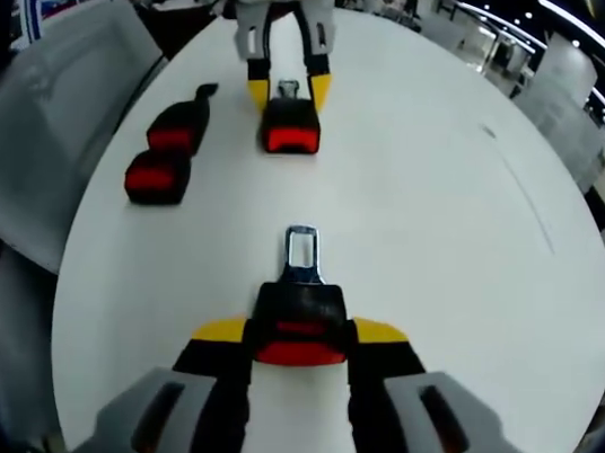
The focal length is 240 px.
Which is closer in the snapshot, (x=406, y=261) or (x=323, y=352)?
(x=323, y=352)

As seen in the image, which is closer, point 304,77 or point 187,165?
point 187,165

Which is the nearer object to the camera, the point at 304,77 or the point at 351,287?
the point at 351,287

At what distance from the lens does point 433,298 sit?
15.7cm

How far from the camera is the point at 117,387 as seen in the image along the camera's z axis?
93mm

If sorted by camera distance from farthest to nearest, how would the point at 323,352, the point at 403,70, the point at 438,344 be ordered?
the point at 403,70, the point at 438,344, the point at 323,352

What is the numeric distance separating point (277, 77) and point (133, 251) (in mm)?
305

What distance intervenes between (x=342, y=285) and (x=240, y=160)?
13.7 cm

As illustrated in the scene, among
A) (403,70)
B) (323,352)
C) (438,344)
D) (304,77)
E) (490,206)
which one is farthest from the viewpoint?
(403,70)

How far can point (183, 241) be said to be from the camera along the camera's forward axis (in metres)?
0.156

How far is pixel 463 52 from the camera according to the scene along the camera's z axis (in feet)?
5.086

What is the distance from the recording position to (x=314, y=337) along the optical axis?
0.108m

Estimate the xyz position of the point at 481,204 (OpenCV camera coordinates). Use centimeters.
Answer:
(20.8, -2.3, 21.9)

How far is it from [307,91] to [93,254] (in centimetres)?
31.2

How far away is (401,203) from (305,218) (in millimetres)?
90

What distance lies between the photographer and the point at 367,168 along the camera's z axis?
0.712 ft

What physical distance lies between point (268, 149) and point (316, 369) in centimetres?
17.8

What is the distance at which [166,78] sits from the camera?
0.959 ft

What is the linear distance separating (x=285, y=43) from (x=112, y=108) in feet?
1.268

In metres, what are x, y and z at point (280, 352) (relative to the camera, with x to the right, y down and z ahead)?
(-0.010, 0.064, 0.108)

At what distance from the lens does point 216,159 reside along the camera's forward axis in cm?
20.1

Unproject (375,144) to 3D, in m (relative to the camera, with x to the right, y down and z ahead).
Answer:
(0.080, -0.088, 0.240)

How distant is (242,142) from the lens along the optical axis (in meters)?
0.216
